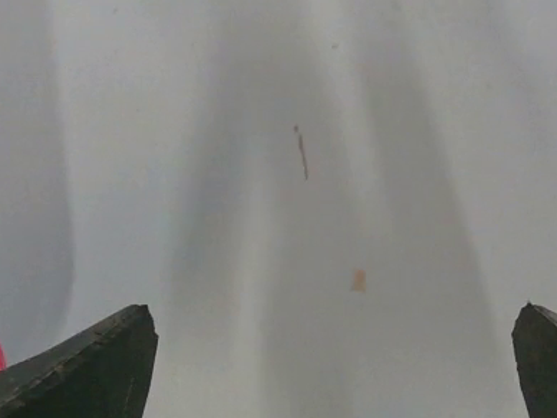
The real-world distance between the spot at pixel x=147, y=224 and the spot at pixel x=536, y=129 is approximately 15.4 centimetres.
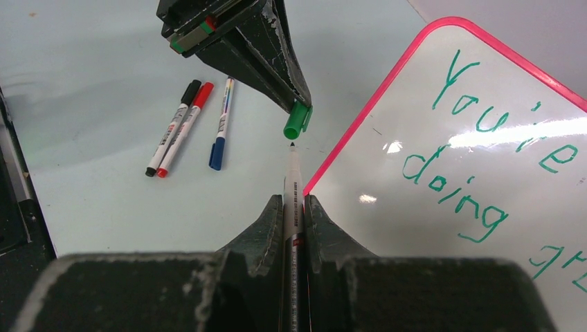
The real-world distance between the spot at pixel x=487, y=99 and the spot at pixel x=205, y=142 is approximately 28.9 centimetres.
